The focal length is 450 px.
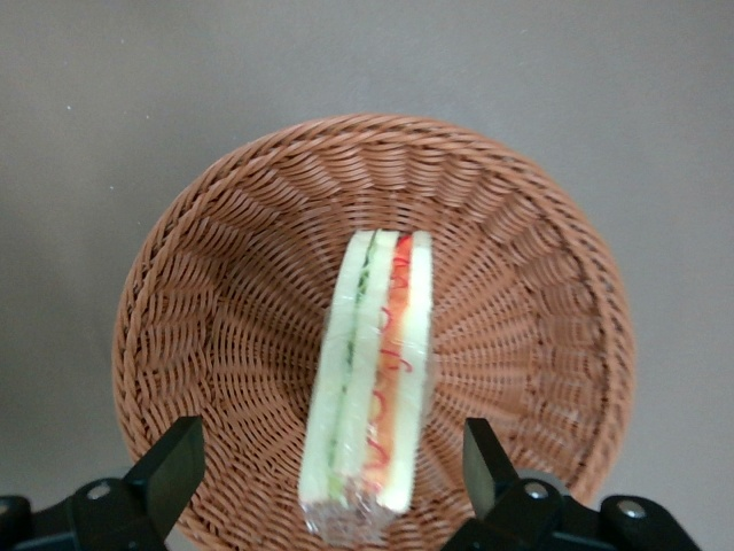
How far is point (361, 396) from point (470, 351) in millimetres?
112

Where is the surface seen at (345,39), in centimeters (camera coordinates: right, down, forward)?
(-1.5, -14.9, 27.3)

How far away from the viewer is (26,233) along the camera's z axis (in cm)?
28.7

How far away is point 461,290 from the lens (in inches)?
11.06

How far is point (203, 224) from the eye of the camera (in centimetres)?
24.5

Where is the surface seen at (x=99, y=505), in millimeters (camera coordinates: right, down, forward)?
(-61, 50, 99)

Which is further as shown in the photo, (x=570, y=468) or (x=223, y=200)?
(x=570, y=468)

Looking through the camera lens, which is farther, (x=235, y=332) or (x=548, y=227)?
(x=235, y=332)

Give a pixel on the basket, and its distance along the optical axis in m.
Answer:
(219, 287), 0.286 m

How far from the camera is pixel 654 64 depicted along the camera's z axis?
0.913 ft

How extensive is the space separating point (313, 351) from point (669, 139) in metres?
0.268

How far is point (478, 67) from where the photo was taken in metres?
0.277

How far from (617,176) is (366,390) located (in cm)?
22.1

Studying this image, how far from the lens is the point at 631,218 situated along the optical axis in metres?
0.293

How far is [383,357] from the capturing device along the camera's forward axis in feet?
0.685

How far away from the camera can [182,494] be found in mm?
132

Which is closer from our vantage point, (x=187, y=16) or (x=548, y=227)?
(x=548, y=227)

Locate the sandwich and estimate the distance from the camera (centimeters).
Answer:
[373, 380], 20.2 centimeters

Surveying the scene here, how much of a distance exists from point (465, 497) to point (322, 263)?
18.4 cm
